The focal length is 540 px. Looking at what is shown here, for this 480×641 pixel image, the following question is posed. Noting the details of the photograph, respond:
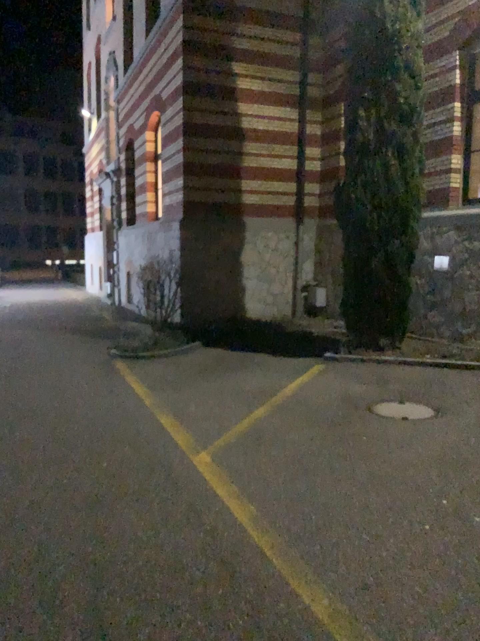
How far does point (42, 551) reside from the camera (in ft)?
9.53

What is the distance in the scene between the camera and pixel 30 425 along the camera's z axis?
16.1ft

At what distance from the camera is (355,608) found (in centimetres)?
235

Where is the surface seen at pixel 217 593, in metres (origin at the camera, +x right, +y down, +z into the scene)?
(-0.10, 1.29, 2.49)

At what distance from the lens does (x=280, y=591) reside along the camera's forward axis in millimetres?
2486

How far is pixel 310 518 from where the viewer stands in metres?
3.15

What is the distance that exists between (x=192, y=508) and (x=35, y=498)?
3.53 feet

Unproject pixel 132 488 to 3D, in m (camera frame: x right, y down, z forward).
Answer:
(-0.73, 1.19, 3.66)

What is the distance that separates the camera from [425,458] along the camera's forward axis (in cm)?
403

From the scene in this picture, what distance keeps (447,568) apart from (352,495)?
86cm

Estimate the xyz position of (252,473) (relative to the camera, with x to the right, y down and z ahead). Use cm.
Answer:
(10, 114, 382)

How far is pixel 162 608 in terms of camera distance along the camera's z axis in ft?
7.86

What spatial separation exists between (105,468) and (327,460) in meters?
1.67

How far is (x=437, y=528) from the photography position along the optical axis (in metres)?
3.01

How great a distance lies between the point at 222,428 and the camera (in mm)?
4797
